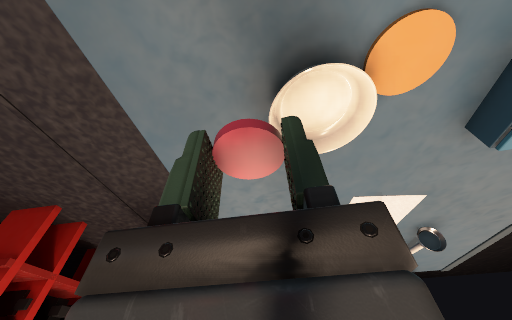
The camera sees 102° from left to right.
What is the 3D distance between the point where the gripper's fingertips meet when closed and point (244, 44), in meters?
0.147

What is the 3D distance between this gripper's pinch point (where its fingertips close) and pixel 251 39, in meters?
0.147

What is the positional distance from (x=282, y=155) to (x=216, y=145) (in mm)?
40

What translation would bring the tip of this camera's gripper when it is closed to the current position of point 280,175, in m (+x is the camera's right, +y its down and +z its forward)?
(0.050, 0.036, 0.249)

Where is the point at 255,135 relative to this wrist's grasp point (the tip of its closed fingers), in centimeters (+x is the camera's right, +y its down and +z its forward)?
(0.4, -0.6, -1.7)

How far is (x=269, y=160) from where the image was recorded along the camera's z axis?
129mm

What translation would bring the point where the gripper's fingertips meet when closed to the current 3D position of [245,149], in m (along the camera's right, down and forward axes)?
(-0.002, 0.002, -0.009)

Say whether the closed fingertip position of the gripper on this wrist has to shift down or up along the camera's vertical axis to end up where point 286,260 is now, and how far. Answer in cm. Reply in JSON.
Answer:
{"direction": "down", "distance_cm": 3.5}

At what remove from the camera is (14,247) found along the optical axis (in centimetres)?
154.9

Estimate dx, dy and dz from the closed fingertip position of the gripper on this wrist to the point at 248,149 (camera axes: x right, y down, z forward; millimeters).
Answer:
(0, 2, -9)

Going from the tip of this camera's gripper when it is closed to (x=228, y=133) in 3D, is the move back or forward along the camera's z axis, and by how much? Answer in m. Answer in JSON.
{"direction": "back", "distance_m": 0.018}

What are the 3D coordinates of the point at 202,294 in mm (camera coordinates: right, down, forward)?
(-14, 35, 54)

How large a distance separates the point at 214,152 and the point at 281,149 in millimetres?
40

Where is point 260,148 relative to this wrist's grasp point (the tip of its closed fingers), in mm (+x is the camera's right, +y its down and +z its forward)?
(7, 1, -10)

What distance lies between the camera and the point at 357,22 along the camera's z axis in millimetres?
210

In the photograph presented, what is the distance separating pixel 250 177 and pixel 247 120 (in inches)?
1.67

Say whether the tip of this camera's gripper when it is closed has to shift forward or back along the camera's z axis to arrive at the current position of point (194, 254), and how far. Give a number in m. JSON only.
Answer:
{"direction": "back", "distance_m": 0.069}

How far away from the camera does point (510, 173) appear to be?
0.398m

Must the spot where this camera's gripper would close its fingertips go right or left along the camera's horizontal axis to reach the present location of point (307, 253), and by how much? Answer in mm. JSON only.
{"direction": "right", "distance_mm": 19}

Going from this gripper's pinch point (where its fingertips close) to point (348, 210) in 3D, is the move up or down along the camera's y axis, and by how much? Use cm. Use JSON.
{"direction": "down", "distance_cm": 2.4}
